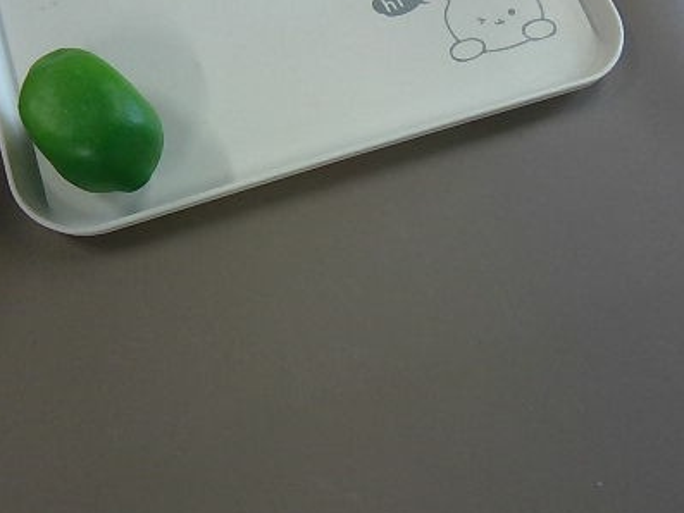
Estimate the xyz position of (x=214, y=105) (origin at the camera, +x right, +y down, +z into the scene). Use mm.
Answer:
(-62, -73, 388)

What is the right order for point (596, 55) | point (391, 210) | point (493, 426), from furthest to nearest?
1. point (596, 55)
2. point (391, 210)
3. point (493, 426)

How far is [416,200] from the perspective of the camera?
1.249 feet

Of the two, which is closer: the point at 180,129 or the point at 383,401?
the point at 383,401

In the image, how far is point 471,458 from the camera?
34.8cm

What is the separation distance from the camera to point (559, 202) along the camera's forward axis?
0.384m

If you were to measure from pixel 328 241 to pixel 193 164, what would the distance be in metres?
0.073

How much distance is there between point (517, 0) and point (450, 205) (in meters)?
0.124

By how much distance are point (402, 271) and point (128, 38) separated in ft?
0.582

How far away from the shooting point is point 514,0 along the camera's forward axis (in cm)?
41.5

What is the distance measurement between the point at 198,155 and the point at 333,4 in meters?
0.107

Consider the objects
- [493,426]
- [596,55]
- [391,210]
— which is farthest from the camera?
[596,55]

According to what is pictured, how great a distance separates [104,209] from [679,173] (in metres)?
0.278

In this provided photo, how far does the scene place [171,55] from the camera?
39.5cm

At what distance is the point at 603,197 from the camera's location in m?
0.386

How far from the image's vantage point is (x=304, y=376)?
355mm

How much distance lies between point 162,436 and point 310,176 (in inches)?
5.25

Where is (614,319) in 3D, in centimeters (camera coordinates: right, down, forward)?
(12.6, 2.9, 36.8)

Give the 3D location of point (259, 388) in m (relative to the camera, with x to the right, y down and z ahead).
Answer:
(-0.035, 0.057, 0.352)

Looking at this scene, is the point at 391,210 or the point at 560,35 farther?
the point at 560,35

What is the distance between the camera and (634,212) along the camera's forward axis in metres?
0.385

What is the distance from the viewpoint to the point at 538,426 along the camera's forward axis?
13.90 inches

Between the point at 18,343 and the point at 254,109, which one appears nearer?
the point at 18,343
